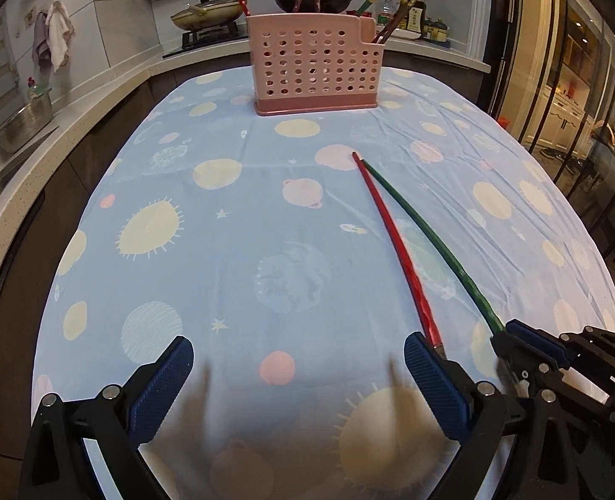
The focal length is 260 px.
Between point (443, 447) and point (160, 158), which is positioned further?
point (160, 158)

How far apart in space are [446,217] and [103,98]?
0.685m

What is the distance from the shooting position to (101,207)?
0.692 feet

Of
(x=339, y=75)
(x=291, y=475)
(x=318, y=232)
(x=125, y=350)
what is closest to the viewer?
(x=291, y=475)

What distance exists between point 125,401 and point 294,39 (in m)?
0.359

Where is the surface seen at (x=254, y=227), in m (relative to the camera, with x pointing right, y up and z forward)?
(-0.039, 0.017, 0.191)

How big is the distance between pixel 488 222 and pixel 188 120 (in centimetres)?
39.9

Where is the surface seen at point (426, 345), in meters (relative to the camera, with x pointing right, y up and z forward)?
(0.049, -0.038, 0.093)

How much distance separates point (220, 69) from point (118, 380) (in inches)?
34.53

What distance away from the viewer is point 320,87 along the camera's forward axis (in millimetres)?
301

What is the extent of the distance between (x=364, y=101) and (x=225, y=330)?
35.7 centimetres

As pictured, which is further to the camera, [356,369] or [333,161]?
[333,161]

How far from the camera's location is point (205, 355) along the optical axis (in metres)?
0.132

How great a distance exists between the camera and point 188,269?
0.167m

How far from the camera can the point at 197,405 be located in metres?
0.114

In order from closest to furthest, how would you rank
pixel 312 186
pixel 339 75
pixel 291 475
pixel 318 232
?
pixel 291 475 → pixel 318 232 → pixel 312 186 → pixel 339 75

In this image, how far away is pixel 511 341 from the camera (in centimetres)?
11.9

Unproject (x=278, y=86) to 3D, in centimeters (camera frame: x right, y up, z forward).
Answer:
(-3.6, 21.4, 29.1)

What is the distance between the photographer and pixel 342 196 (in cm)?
21.1

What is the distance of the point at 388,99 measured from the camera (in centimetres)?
36.9

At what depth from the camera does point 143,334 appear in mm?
136

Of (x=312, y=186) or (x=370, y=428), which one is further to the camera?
(x=312, y=186)

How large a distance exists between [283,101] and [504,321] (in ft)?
1.138
